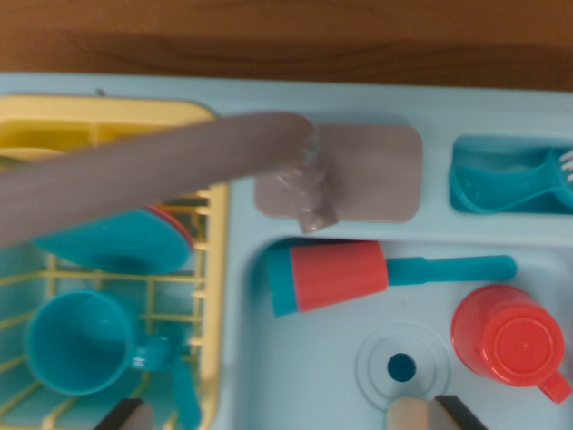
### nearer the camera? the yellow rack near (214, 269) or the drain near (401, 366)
yellow rack

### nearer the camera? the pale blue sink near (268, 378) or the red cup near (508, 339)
red cup

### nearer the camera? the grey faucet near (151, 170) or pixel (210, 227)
grey faucet near (151, 170)

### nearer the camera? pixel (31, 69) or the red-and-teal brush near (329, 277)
red-and-teal brush near (329, 277)

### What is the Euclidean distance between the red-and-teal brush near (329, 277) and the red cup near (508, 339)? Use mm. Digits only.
103

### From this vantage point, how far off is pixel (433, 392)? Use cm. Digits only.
35.1

